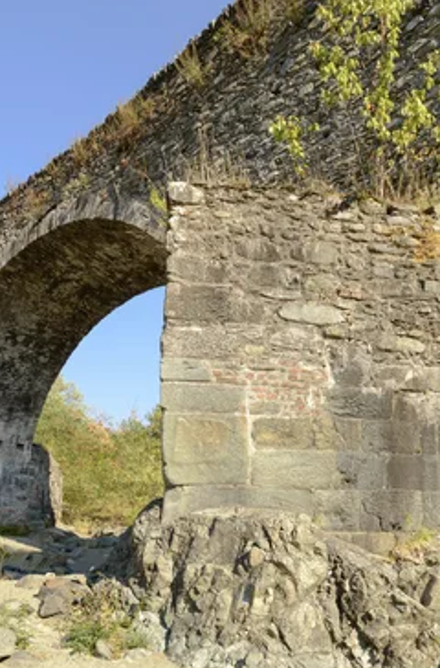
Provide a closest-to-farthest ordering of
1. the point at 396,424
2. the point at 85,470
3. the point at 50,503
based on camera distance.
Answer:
the point at 396,424 < the point at 50,503 < the point at 85,470

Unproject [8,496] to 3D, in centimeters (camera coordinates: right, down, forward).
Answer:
(-376, 288, 1222)

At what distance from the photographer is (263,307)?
4.65 metres

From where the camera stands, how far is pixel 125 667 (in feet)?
12.1

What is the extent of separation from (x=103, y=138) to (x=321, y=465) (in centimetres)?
691

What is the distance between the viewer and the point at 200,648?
3770mm

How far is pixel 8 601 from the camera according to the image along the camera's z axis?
4600 millimetres

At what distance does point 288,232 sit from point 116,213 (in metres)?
4.77

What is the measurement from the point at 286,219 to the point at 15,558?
547 cm

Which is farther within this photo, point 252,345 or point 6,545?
point 6,545

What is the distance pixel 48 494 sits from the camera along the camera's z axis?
12535mm

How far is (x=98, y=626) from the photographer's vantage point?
4.02m

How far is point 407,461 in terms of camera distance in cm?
441

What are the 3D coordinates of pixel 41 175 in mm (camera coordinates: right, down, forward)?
(-2809, -2490, 10875)

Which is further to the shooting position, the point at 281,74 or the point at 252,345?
the point at 281,74

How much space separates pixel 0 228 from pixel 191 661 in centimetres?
903

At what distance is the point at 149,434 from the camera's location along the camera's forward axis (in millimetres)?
17861

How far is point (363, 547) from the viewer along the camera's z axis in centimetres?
425

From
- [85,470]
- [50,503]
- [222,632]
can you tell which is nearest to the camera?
[222,632]

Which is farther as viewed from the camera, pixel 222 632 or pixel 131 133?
pixel 131 133

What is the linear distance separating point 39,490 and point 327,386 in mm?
9324

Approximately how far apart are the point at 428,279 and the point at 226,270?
4.52ft

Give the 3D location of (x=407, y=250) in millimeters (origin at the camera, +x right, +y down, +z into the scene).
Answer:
(1292, -574, 4775)
